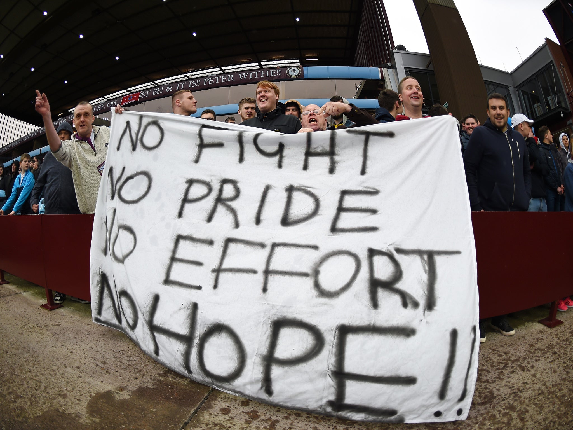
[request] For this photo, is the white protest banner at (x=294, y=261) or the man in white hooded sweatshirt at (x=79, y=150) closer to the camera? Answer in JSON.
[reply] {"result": "white protest banner"}
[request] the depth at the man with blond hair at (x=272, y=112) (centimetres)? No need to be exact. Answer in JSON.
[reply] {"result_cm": 260}
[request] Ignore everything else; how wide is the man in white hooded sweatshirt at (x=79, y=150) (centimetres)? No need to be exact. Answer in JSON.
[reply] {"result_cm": 44}
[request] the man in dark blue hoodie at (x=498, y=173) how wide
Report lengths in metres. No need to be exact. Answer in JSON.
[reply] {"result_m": 0.46}
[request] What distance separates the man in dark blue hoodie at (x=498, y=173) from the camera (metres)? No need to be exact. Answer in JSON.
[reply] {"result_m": 2.32}
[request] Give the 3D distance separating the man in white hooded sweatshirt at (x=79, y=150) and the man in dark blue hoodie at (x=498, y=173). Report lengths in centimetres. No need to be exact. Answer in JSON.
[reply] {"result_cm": 311}
